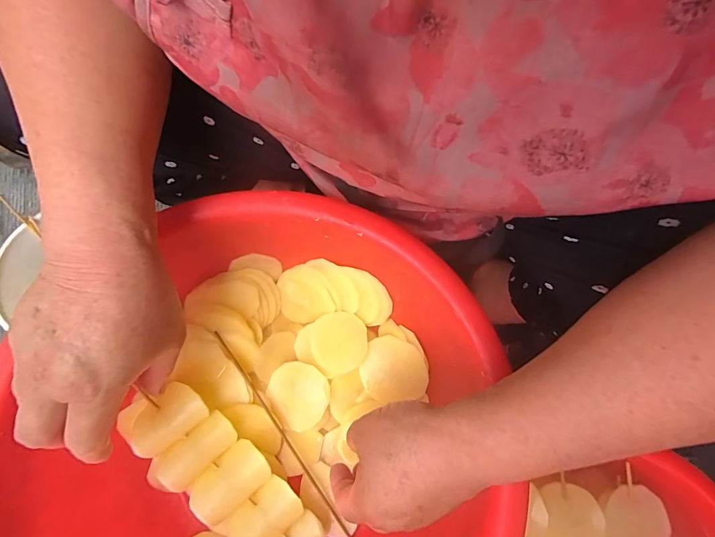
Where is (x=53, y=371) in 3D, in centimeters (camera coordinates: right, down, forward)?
(-16.4, 5.6, 20.5)

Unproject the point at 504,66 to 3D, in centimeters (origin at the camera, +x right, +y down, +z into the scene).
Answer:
(5.6, -7.7, 14.5)

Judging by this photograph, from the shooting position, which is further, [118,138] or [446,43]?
[118,138]

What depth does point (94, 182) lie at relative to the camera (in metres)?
0.211

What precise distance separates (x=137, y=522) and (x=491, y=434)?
0.297 metres

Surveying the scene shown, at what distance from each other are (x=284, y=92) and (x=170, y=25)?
60 millimetres

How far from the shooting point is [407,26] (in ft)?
0.504

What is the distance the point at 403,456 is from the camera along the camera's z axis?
8.72 inches

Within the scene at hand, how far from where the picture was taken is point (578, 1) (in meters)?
0.129

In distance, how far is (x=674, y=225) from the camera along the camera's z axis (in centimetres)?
25.1

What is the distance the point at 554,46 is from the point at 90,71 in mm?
238

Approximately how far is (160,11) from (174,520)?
374 mm

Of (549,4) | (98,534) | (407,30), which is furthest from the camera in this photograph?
(98,534)

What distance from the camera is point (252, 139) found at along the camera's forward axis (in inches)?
13.92

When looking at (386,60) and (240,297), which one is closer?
(386,60)

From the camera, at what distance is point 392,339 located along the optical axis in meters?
0.360

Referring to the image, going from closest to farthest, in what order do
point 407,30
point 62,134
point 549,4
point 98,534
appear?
1. point 549,4
2. point 407,30
3. point 62,134
4. point 98,534

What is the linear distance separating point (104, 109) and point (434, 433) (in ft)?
0.878

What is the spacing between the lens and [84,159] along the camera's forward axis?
21.0 centimetres

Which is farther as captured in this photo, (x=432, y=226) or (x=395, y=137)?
(x=432, y=226)

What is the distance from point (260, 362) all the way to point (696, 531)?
0.437 meters

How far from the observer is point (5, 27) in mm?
206

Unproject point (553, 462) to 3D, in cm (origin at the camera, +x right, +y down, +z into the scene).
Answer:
(9.7, 9.6, 18.9)
